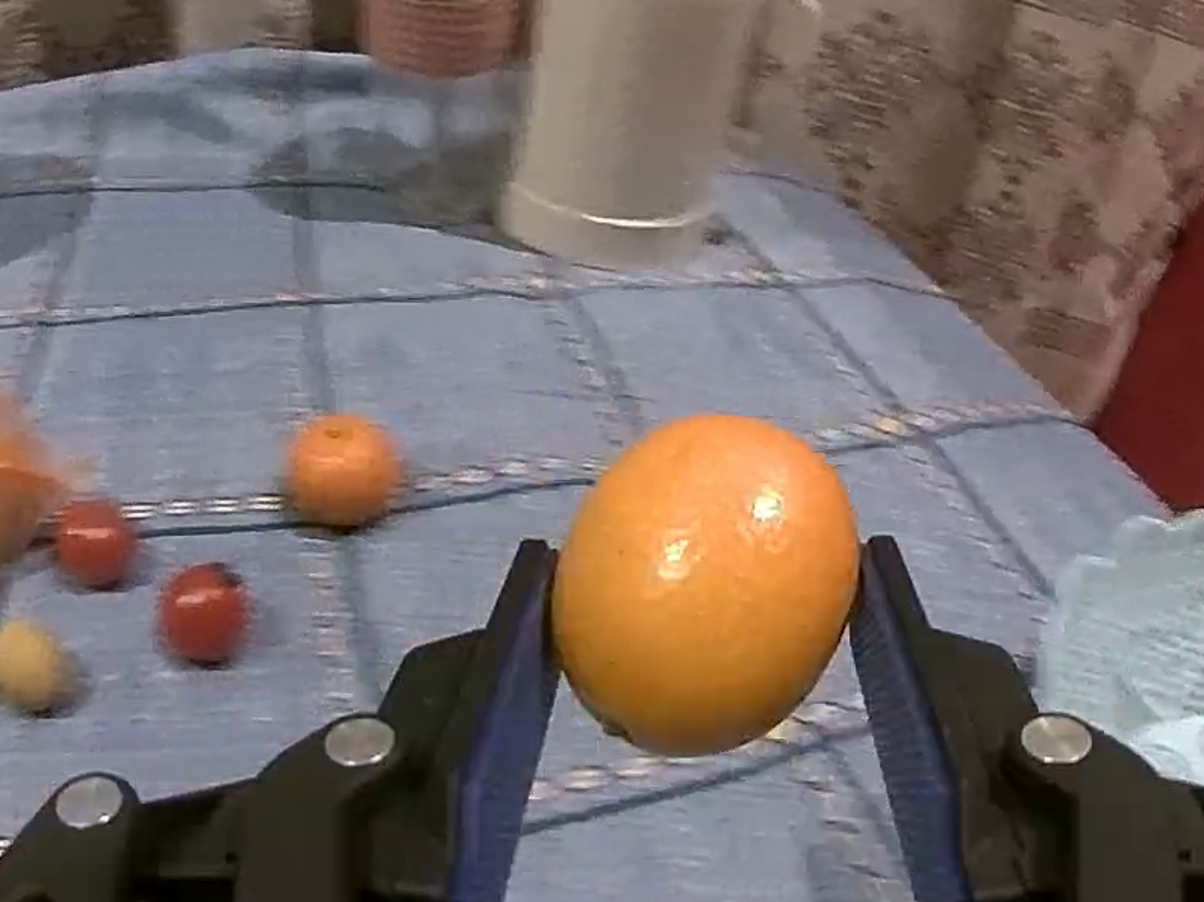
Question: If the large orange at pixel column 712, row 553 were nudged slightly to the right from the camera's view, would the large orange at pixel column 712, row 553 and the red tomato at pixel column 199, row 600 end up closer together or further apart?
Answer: further apart

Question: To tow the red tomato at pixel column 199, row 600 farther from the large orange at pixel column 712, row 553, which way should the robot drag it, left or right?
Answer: left

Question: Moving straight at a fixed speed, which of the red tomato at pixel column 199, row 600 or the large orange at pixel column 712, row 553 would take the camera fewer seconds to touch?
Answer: the large orange

